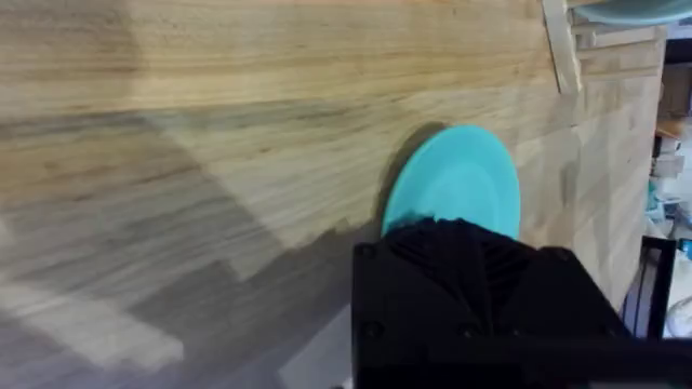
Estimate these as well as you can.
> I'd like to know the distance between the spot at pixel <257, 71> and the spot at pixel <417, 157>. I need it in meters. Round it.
Roughly 0.09 m in a straight line.
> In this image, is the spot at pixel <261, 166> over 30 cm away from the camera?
No
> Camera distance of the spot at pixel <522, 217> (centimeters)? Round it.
It's roughly 34 cm from the lens.
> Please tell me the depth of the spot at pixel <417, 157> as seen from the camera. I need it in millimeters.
Somewhere near 193 mm.
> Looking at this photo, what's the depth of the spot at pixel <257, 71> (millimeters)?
It's 133 mm away.
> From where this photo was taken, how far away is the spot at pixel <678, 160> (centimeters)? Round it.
I'd estimate 207 cm.
